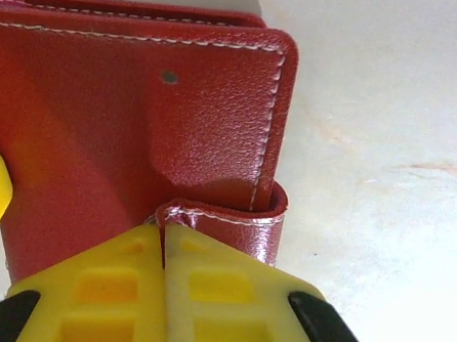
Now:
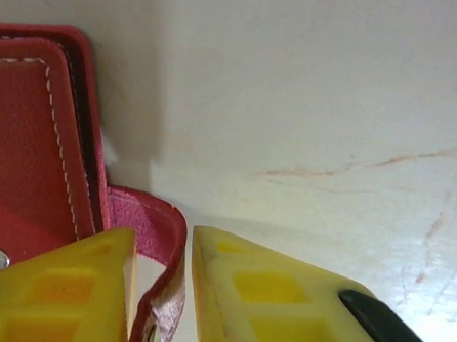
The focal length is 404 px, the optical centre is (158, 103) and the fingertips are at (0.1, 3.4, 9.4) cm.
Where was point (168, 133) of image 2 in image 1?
[319, 124]
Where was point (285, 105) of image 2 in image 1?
[445, 103]
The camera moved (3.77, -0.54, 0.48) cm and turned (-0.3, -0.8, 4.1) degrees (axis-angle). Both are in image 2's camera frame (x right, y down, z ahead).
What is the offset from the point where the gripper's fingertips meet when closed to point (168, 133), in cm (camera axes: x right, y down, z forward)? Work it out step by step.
In image 1: (319, 124)
Lens distortion: small
Without the rotation = (319, 124) rotated by (0.3, 0.8, -4.1) degrees = (327, 110)
Disparity in x = 327 - 168 = 159 px
Pixels from centre = 327 - 158 = 169 px
Depth = (focal length · move right - pixels from centre · move ahead) / disparity = (404 · 3.77 - 169 · 0.48) / 159 = (1523.08 - 81.12) / 159 = 1441.96 / 159 = 9.1 cm
Right of the camera = (x - centre x) · depth / focal length = (168 - 158) · 9.1 / 404 = 0.2 cm
Down from the camera = (y - centre y) · depth / focal length = (133 - 103) · 9.1 / 404 = 0.7 cm
From the fingertips = (right, down, depth) - fingertips = (0.2, 0.7, 9.1) - (0.1, 3.4, 9.4) = (0.1, -2.7, -0.3) cm
Between the fingers? no
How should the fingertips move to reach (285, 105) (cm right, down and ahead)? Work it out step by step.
In image 1: (445, 103)
Lens distortion: small
Without the rotation = (445, 103) rotated by (0.3, 0.8, -4.1) degrees = (453, 80)
Disparity in x = 453 - 285 = 168 px
Pixels from centre = 453 - 158 = 295 px
Depth = (focal length · move right - pixels from centre · move ahead) / disparity = (404 · 3.77 - 295 · 0.48) / 168 = (1523.08 - 141.6) / 168 = 1381.48 / 168 = 8.2 cm
Right of the camera = (x - centre x) · depth / focal length = (285 - 158) · 8.2 / 404 = 2.6 cm
Down from the camera = (y - centre y) · depth / focal length = (105 - 103) · 8.2 / 404 = 0.0 cm
From the fingertips = (right, down, depth) - fingertips = (2.6, 0.0, 8.2) - (0.1, 3.4, 9.4) = (2.5, -3.4, -1.2) cm
Between the fingers? no
